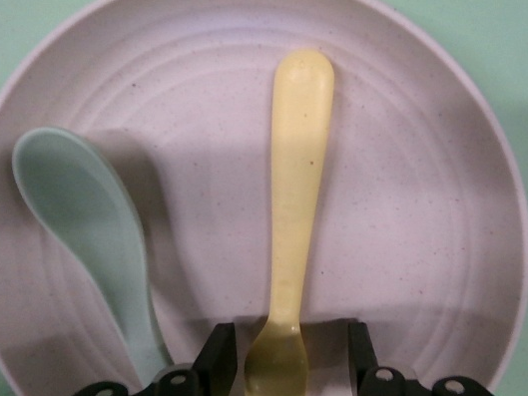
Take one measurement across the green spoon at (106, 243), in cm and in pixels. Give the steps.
True span ≈ 8.2 cm
Edge pixels: (33, 129), (158, 323)
Apparent span = √((158 − 33)² + (323 − 129)²) = 231 px
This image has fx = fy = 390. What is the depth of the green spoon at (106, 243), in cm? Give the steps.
Depth = focal length × true span / apparent span = 390 × 8.2 / 231 = 13.8 cm
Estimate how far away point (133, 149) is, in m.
0.150
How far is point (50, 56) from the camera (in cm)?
12.6
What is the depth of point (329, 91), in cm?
13.6
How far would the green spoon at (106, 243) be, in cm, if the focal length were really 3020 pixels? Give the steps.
Depth = focal length × true span / apparent span = 3020 × 8.2 / 231 = 107.2 cm
